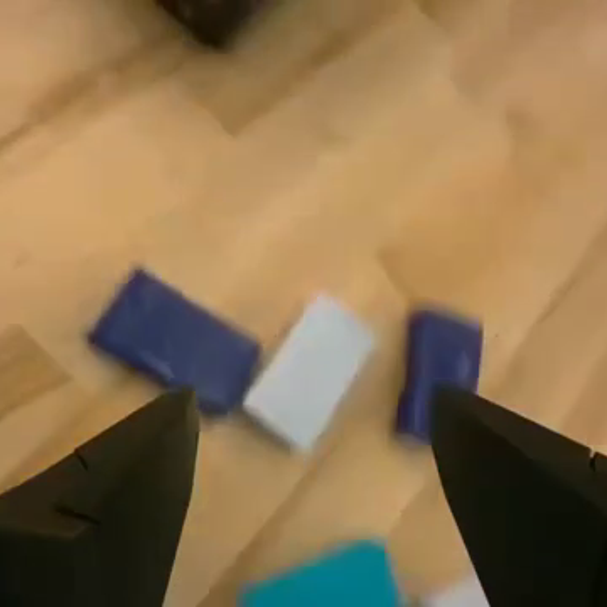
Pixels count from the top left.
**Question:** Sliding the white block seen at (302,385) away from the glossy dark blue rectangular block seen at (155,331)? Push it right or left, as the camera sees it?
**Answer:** right

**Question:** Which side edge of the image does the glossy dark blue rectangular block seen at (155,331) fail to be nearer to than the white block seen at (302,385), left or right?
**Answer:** right

